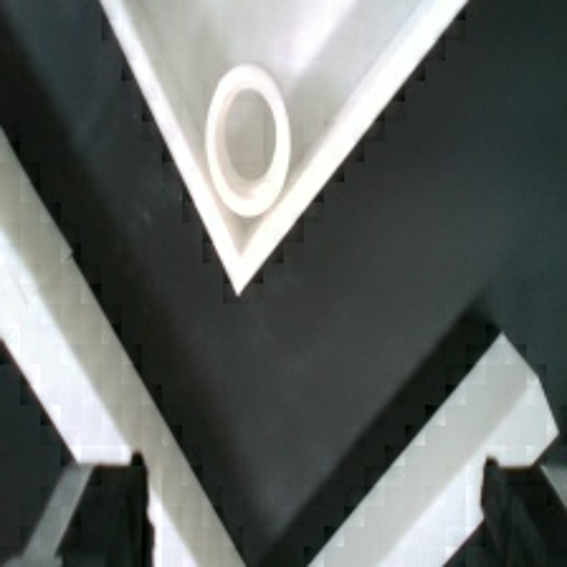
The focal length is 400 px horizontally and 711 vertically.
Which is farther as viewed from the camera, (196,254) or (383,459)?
(383,459)

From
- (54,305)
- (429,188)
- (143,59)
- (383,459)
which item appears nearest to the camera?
(143,59)

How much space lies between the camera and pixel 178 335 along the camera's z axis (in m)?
0.195

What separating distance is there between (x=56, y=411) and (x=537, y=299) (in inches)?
8.81

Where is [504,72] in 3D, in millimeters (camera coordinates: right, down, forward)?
(97, -52, 180)

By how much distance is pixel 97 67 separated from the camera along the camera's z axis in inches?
6.84

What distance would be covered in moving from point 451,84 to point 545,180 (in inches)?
2.10

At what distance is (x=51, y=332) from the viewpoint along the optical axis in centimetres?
16.5

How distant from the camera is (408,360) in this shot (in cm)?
20.0

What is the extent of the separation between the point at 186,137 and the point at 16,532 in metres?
0.163

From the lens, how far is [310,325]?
196 mm

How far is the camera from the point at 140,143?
0.179 meters

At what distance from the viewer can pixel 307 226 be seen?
18.8cm

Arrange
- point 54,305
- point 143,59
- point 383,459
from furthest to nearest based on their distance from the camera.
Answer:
1. point 383,459
2. point 54,305
3. point 143,59

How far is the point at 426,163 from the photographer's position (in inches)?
7.26

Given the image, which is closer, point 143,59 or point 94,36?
point 143,59

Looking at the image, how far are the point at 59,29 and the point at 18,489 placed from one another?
13.4 centimetres

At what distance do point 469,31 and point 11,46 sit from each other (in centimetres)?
19.8

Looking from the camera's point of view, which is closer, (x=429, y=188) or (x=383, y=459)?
(x=429, y=188)

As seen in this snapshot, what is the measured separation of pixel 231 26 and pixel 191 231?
5.5cm

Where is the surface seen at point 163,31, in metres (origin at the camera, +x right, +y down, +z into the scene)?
(-0.053, -0.059, 0.171)

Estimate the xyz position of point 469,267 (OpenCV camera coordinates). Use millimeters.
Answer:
(88, -3, 193)

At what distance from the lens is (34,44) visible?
171 millimetres
